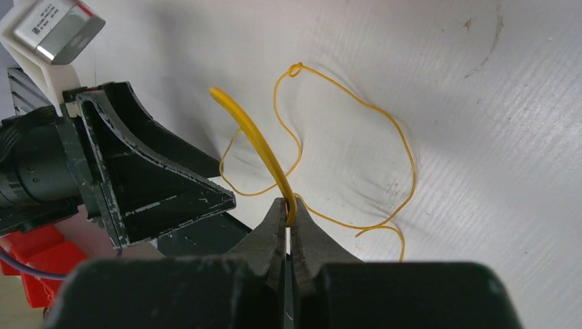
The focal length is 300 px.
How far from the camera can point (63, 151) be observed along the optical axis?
197mm

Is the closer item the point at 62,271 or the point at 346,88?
the point at 346,88

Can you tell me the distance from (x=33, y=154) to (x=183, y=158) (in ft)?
0.385

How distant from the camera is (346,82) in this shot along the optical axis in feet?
0.727

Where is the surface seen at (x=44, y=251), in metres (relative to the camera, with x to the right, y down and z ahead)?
(-0.473, 0.166, 0.563)

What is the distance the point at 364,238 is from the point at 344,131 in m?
0.094

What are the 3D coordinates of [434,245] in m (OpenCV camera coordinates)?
(0.109, 0.061, 0.223)

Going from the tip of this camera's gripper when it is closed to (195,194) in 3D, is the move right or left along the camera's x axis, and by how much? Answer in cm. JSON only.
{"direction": "left", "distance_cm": 6.8}

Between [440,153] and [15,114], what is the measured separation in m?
0.747

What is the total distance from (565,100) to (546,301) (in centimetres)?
13.3

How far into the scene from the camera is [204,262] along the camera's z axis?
0.033 meters

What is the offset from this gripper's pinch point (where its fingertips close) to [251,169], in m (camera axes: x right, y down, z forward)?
(-0.038, -0.014, 0.145)

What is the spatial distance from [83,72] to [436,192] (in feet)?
1.503

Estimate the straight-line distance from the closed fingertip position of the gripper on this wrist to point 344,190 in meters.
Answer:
0.110

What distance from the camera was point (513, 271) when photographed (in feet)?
0.658

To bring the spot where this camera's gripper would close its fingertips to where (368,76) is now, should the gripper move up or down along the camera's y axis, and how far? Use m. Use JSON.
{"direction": "up", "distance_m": 0.082}

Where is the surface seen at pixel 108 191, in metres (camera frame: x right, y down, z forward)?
(-0.114, 0.017, 0.184)

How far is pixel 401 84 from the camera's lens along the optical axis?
20.3 cm

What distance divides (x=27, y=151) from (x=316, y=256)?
0.217 metres

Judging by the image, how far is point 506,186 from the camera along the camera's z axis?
0.189 m

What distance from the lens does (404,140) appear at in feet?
0.697

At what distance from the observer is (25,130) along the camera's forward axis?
0.653 feet

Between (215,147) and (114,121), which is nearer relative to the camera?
(114,121)

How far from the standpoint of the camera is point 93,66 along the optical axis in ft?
1.264

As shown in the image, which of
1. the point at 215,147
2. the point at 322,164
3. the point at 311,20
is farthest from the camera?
the point at 215,147

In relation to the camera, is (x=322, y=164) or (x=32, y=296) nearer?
(x=322, y=164)

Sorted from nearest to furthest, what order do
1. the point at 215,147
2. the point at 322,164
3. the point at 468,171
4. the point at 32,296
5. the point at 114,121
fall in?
the point at 114,121
the point at 468,171
the point at 322,164
the point at 215,147
the point at 32,296
